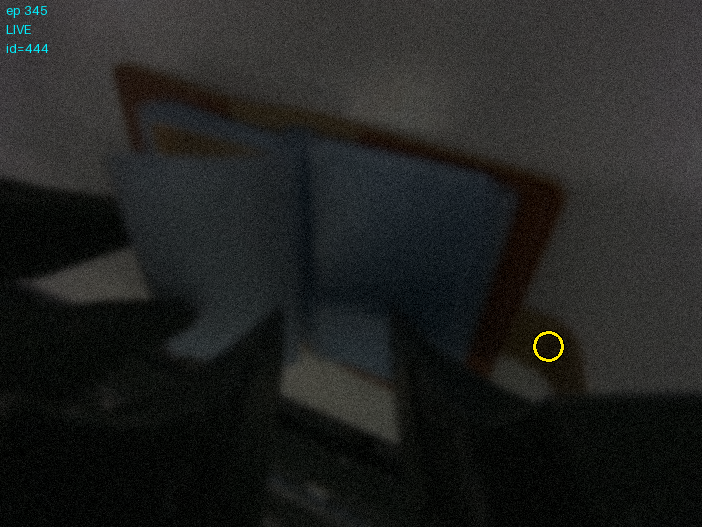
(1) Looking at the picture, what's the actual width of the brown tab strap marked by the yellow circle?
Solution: Approx. 1.0in
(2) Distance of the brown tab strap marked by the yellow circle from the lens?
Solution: Approx. 5.3in
